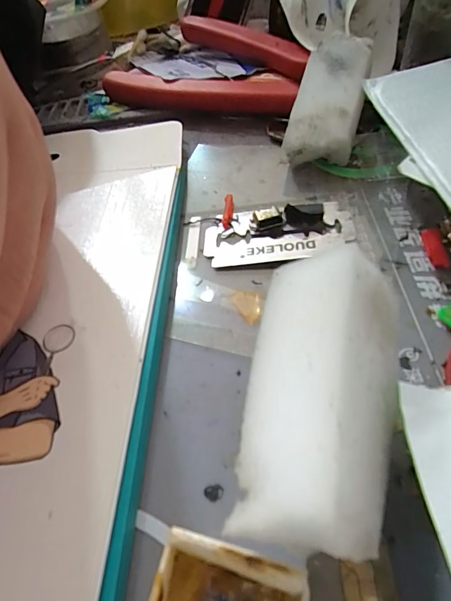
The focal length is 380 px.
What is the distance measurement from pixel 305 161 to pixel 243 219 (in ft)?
0.11

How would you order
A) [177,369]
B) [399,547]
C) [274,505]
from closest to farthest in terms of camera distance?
[274,505] → [399,547] → [177,369]

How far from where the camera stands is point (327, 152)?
12.2cm

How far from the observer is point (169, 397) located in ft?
0.29

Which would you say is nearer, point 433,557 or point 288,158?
point 433,557

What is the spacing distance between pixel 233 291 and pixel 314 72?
85mm

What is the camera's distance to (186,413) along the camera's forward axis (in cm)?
8.5

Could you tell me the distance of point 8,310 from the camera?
6.9 centimetres

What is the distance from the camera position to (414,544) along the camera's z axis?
66 mm

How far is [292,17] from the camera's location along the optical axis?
160 millimetres

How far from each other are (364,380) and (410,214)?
2.92 inches

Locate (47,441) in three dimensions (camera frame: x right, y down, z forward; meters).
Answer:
(-0.036, 0.029, 0.076)

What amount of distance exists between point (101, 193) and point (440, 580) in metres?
0.13

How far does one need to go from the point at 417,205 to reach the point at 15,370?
118 mm

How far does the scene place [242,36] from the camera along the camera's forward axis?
174mm

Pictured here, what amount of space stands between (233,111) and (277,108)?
0.74 inches

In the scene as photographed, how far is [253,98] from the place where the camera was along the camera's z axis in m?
0.14

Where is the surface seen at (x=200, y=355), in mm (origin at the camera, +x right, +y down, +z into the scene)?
(-6, 13, 92)

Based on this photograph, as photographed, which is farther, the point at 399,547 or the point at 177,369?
the point at 177,369

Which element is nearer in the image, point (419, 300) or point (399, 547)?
point (399, 547)

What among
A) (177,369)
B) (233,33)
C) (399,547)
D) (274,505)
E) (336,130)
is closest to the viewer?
(274,505)

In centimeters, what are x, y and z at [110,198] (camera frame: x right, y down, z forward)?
(-3.9, -3.5, 12.9)

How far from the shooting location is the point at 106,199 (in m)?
0.13
